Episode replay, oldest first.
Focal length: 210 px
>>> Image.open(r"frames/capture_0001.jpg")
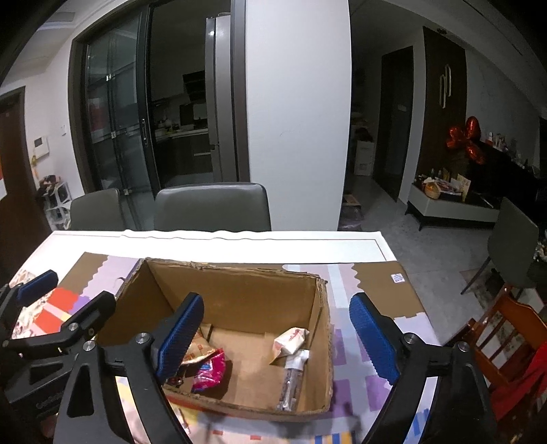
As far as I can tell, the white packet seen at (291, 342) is 25.9 centimetres from the camera.
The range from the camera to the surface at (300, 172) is 124.7 centimetres.
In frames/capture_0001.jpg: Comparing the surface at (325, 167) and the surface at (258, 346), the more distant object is the surface at (325, 167).
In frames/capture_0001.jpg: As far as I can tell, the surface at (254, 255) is 49.4 centimetres from the camera.
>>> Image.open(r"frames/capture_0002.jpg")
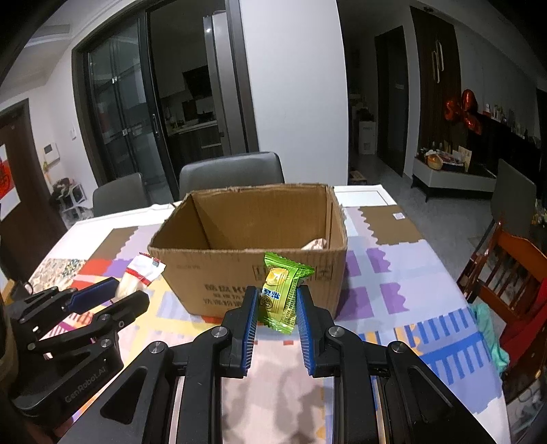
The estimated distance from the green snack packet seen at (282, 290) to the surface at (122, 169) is 204.1 centimetres.
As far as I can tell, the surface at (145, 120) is 122.9 centimetres from the camera.
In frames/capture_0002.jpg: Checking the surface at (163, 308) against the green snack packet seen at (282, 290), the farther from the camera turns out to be the surface at (163, 308).
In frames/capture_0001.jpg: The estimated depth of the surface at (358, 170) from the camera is 315.5 centimetres.
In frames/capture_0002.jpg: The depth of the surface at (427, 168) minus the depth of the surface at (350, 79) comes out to -114.4 centimetres.
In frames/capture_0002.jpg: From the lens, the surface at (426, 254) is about 35.9 centimetres away.
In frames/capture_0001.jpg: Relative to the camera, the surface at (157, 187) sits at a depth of 139.5 centimetres.
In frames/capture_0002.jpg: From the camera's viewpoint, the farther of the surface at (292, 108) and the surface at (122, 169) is the surface at (122, 169).
